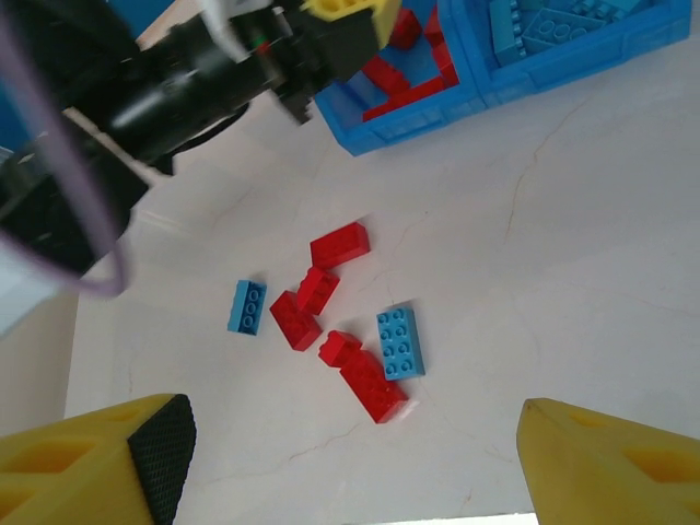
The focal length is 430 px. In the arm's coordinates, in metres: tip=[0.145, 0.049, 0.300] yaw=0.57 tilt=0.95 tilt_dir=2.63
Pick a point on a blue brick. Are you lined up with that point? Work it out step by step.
Blue brick: pixel (399, 343)
Going straight down, the gripper lands at: (563, 412)
Offset right in the image ≈ -0.126 m
Offset up in the image ≈ 0.059 m
Image right, in the arm's axes = (cos(yaw), sin(yaw)) = (cos(0.57), sin(0.57)) = (0.842, 0.540)
Image up, in the arm's axes = (-sin(yaw), cos(yaw)) = (-0.540, 0.842)
Move = offset right · image right + offset up · image up = -0.126 · (0.842, 0.540) + 0.059 · (-0.540, 0.842) = (-0.138, -0.018) m
Target = tip + move = (0.145, 0.049) + (-0.138, -0.018) = (0.007, 0.031) m
Length of the move = √((-0.138)² + (-0.018)²) = 0.139 m
Lined up (within 0.02 m)? 0.139 ≥ 0.02, so no
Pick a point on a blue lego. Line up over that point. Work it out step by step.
Blue lego: pixel (506, 30)
Going straight down, the gripper lands at: (563, 412)
Offset right in the image ≈ 0.006 m (measured in the arm's xy plane; from this camera angle, the point appears left of the landing spot)
Offset up in the image ≈ 0.341 m
Image right, in the arm's axes = (cos(yaw), sin(yaw)) = (cos(0.57), sin(0.57)) = (0.842, 0.540)
Image up, in the arm's axes = (-sin(yaw), cos(yaw)) = (-0.540, 0.842)
Move = offset right · image right + offset up · image up = 0.006 · (0.842, 0.540) + 0.341 · (-0.540, 0.842) = (-0.179, 0.290) m
Target = tip + move = (0.145, 0.049) + (-0.179, 0.290) = (-0.034, 0.339) m
Length of the move = √((-0.179)² + 0.290²) = 0.341 m
Lined up before moving (within 0.02 m)? 0.341 ≥ 0.02, so no
